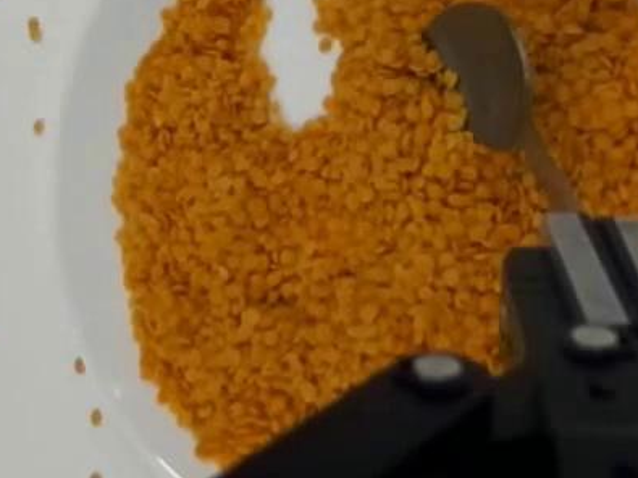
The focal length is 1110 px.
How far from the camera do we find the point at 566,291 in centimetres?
14.2

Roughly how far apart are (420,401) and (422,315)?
0.489ft

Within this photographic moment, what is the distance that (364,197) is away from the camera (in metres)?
0.278

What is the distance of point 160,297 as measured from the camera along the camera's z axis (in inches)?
12.10

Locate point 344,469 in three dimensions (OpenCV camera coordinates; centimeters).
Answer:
(0.3, 2.1, 10.6)

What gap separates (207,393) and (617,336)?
0.598 ft

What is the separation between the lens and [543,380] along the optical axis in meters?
0.118

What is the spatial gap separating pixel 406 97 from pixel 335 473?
0.179 m

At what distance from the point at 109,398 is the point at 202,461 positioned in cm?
3.6

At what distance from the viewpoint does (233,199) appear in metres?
0.296

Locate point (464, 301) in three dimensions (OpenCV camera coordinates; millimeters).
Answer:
(34, 14, 259)

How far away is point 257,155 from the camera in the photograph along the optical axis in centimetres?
29.5

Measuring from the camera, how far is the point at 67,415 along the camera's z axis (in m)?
0.339

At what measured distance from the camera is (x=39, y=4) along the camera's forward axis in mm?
354

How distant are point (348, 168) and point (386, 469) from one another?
0.180 metres

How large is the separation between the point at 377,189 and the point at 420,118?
2.1 centimetres

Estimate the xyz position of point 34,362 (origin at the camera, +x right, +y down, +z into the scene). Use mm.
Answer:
(-86, 37, 347)

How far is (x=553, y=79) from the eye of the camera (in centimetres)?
25.2
